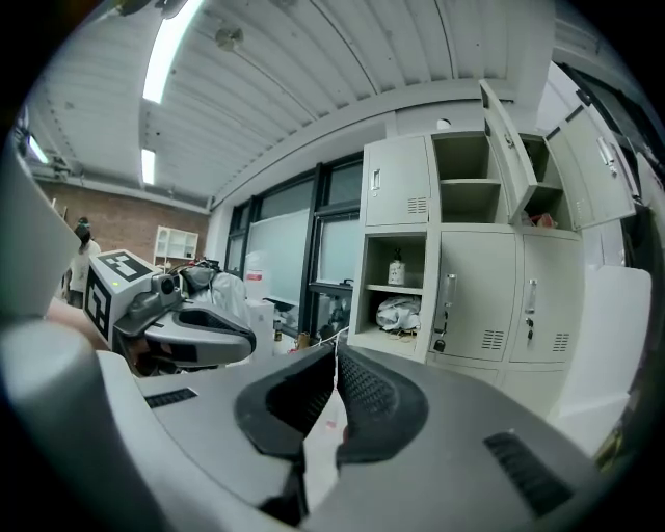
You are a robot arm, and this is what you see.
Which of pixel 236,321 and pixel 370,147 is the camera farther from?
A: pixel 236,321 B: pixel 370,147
B
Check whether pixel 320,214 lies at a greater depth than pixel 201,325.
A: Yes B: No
A
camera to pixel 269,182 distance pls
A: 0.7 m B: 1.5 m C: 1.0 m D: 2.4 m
D
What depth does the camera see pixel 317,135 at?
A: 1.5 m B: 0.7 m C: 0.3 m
A
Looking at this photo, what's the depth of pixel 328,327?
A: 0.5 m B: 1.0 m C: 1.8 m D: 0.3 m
C
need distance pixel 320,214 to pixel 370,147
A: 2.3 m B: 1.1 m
B
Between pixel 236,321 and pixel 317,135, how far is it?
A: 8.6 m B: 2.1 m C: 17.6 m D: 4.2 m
B
